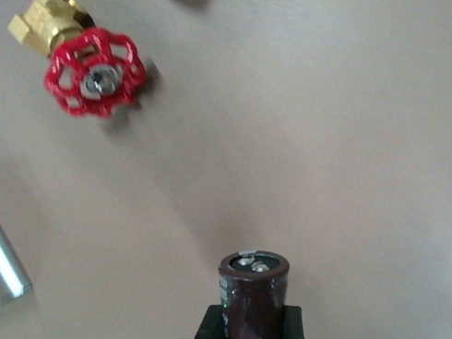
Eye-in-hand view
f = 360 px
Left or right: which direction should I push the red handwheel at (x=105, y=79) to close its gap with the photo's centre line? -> right
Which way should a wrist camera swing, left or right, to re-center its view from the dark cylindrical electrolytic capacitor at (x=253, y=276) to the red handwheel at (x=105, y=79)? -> left
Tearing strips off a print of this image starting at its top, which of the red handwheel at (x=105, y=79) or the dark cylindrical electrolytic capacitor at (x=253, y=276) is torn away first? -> the red handwheel
